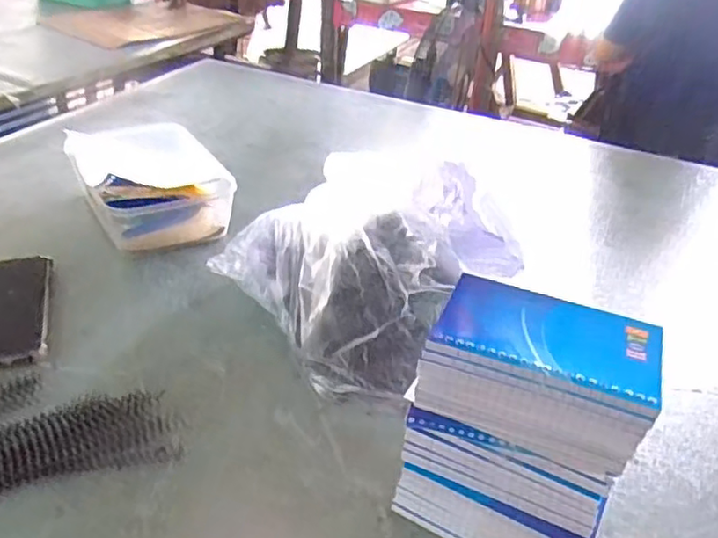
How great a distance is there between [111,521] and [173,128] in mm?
614

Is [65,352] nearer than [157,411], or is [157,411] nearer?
[157,411]

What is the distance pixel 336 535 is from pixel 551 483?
16.0 cm

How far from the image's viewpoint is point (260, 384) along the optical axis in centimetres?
58.6

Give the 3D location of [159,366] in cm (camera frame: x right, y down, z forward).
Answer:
(-18.4, 9.0, 59.4)

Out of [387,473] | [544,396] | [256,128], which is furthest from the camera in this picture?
[256,128]

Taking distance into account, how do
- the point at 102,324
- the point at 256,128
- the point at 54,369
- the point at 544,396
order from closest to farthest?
the point at 544,396 → the point at 54,369 → the point at 102,324 → the point at 256,128

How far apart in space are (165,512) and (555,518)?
275mm

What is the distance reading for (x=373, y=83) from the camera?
200.5 cm

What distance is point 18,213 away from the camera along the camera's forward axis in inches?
33.27

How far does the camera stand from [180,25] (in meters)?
2.405

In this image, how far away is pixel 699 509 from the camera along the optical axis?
50.5 cm

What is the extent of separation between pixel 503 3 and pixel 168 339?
1.751m

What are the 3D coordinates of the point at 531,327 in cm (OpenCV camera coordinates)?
(10.6, 3.6, 39.6)

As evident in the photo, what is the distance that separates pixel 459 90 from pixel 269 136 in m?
1.143

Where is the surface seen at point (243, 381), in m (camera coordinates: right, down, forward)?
(-0.105, 0.102, 0.585)

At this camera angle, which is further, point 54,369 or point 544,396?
point 54,369

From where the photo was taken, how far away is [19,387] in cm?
56.0

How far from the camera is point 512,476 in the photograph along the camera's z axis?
41.4 centimetres

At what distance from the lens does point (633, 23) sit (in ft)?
5.447

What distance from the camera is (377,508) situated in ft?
1.598

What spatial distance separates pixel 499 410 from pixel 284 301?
324 mm

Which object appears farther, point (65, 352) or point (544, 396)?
point (65, 352)
